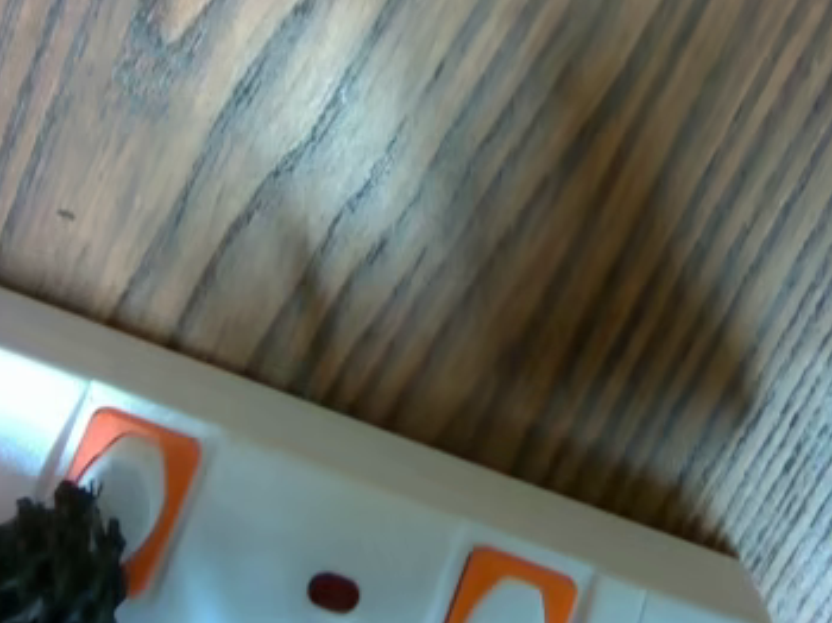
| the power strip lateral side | left |
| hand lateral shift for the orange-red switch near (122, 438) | 5.1 cm to the left |
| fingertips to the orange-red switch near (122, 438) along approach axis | 1.0 cm |
